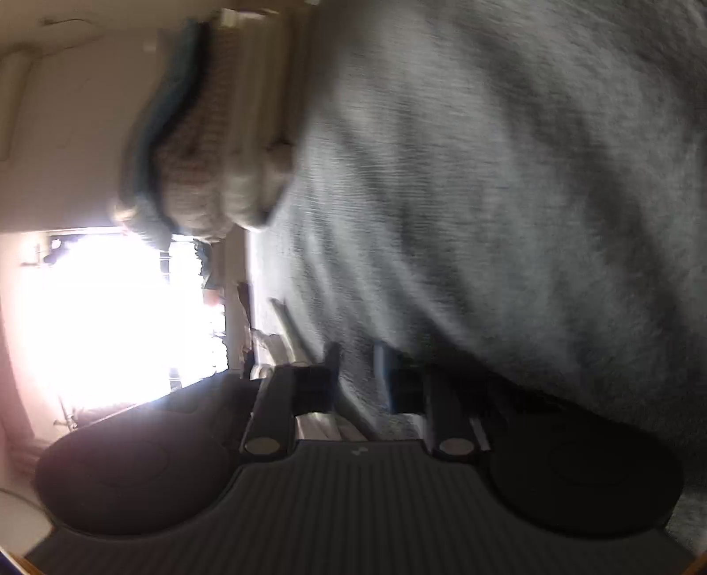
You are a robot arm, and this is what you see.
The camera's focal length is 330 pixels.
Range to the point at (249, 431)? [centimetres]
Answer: 6.2 centimetres
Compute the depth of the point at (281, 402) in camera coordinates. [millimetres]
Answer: 75 millimetres
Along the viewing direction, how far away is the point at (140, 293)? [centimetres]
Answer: 216.2 centimetres
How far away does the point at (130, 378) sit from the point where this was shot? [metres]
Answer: 2.198 metres
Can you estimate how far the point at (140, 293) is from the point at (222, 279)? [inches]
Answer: 42.2 inches
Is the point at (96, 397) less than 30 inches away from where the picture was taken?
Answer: No
